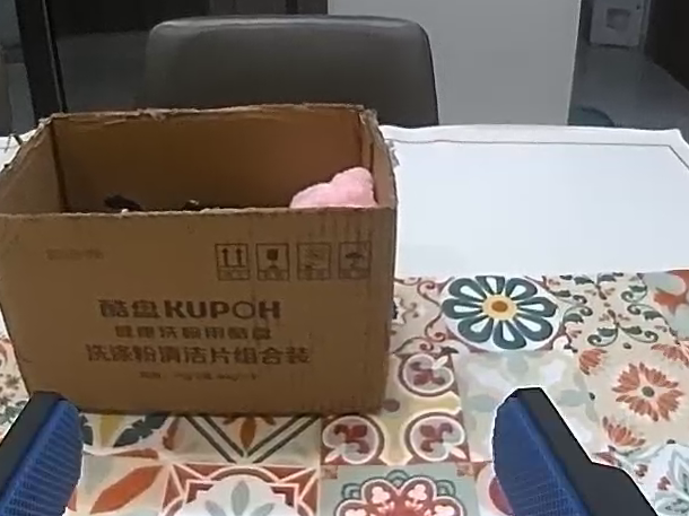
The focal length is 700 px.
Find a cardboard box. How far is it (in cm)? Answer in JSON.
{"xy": [247, 304], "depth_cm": 38.3}
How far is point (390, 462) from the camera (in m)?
0.398
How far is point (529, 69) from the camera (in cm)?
157.3
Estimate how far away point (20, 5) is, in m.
1.670
